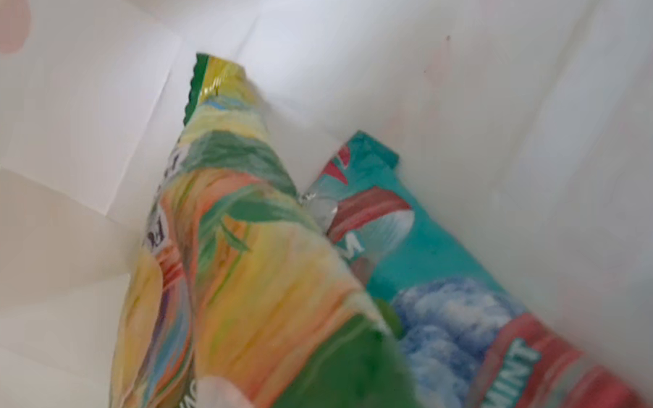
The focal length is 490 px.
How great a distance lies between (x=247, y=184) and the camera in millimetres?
128

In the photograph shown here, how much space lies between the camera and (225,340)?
91 mm

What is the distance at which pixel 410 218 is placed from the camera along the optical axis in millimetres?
167

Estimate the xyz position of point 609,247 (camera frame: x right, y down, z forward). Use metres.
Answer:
(0.065, 0.011, 0.131)

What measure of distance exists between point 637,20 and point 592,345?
0.07 metres

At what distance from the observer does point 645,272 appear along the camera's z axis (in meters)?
0.12

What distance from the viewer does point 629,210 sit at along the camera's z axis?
13.1 centimetres

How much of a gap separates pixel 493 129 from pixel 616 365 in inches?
2.64

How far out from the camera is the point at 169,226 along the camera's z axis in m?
0.15

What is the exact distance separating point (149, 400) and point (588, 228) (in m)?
0.12

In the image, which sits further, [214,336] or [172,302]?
[172,302]

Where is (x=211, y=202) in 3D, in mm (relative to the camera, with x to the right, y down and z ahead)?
(-31, 0, 126)

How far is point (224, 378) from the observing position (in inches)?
3.39

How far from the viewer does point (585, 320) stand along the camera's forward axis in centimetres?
12.9

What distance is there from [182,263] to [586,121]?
0.11m
